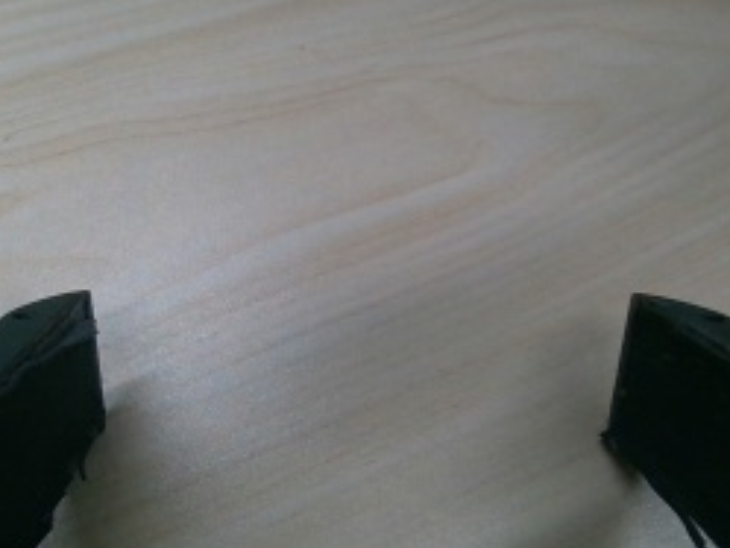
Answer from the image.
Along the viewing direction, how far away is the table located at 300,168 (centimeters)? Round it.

Estimated at 13 centimeters.

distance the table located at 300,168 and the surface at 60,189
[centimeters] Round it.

I'd say 5 centimeters.

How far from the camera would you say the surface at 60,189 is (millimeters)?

123 millimeters or so.

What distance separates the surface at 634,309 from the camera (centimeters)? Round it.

9 centimeters.

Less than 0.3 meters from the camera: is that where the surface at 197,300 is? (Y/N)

Y

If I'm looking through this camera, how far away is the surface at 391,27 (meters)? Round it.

Roughly 0.15 meters from the viewpoint.

